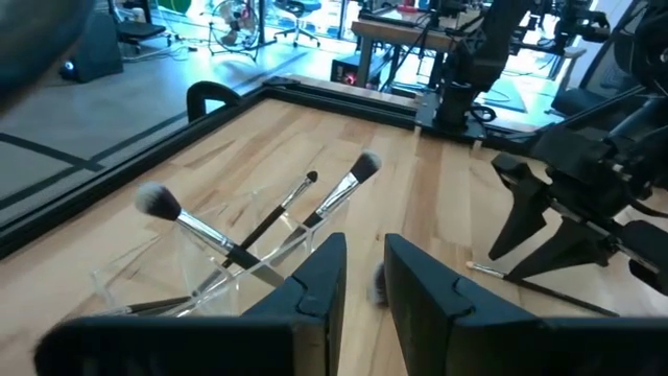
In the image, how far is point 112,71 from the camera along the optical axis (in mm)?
2965

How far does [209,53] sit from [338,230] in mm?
3993

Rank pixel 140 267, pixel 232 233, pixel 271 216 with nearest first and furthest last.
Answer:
pixel 271 216
pixel 140 267
pixel 232 233

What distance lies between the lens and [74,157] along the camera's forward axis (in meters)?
1.874

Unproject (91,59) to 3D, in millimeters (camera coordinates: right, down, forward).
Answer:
(-2015, -1088, 2750)

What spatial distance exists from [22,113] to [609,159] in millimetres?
3043

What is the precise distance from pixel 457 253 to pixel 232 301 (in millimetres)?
235

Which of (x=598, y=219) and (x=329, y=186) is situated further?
(x=329, y=186)

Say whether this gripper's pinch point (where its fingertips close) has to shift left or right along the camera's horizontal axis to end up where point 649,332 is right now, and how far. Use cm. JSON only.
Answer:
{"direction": "right", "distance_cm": 2.3}

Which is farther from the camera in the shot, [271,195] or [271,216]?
[271,195]

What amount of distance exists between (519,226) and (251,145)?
1.224 ft

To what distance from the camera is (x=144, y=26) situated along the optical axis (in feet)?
11.384

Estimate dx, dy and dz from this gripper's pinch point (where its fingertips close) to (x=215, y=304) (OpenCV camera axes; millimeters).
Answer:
(-110, 75, 170)

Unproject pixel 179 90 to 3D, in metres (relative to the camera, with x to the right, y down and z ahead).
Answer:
(-1.329, -0.853, 2.841)

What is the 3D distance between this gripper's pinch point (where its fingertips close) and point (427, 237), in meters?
0.289

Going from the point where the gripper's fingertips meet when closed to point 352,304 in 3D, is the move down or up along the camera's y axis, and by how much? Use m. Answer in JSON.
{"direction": "down", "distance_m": 0.080}

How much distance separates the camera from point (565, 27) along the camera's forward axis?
5.006ft

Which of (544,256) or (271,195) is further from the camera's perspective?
(271,195)

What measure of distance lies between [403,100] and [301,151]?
0.311 meters

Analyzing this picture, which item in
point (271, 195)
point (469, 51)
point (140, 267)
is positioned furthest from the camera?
point (469, 51)

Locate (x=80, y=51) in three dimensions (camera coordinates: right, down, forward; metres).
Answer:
(-2.033, -1.111, 2.661)

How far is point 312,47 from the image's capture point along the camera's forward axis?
13.293 feet

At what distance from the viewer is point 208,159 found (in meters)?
0.466

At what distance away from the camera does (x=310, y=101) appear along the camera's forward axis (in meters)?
0.667

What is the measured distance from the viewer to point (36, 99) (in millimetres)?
2404

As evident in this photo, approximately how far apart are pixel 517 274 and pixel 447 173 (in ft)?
0.687

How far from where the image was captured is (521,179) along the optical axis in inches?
13.13
